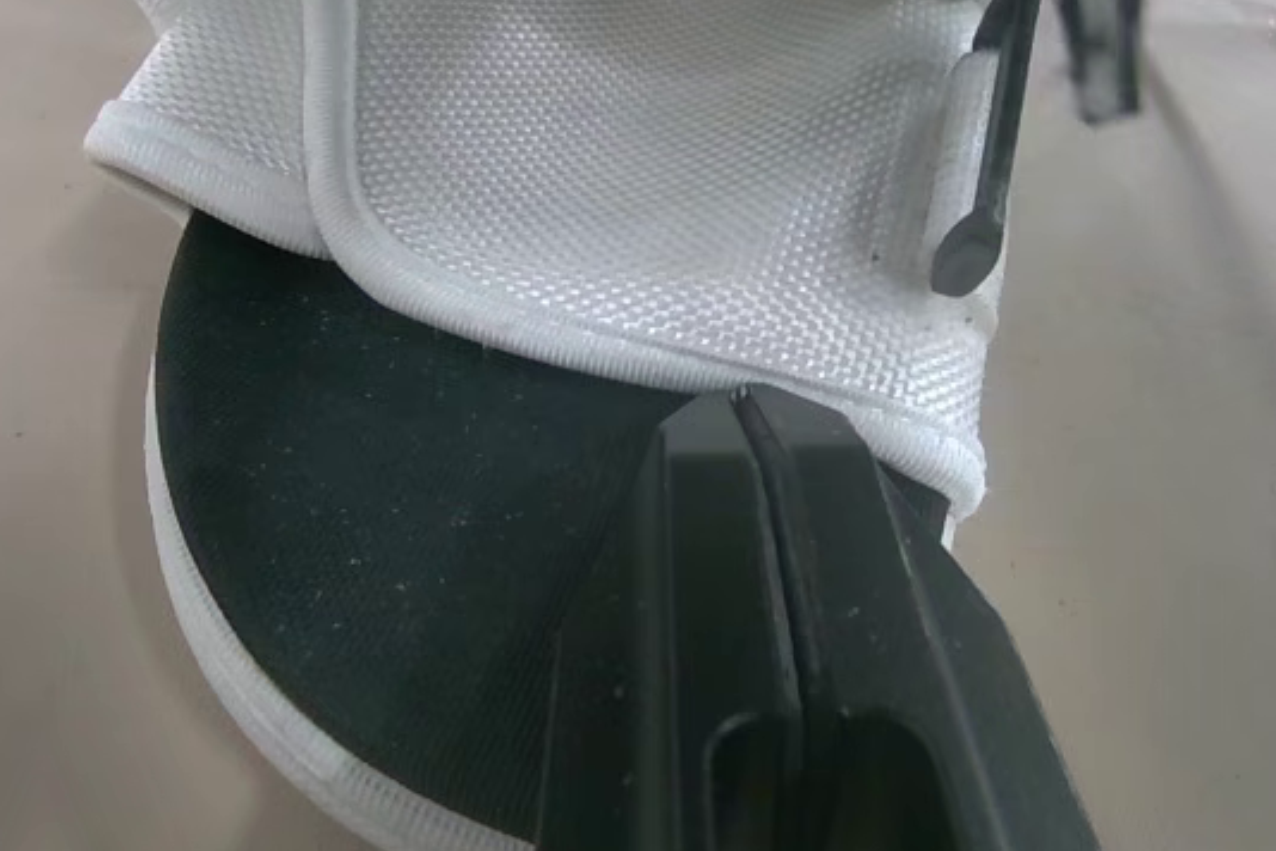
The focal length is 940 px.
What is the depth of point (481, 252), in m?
0.108
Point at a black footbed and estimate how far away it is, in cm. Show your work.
Position in the image: (345, 507)
Opposite edges: (294, 704), (435, 331)
Span in pixels = √((435 − 294)² + (704 − 331)²) = 399 px
Real span ≈ 4.2 cm
Distance from the camera = focal length × real span ÷ span in pixels = 940 × 4.2 ÷ 399 = 9.9 cm
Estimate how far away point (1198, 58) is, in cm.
24.3
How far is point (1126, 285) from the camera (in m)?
0.168
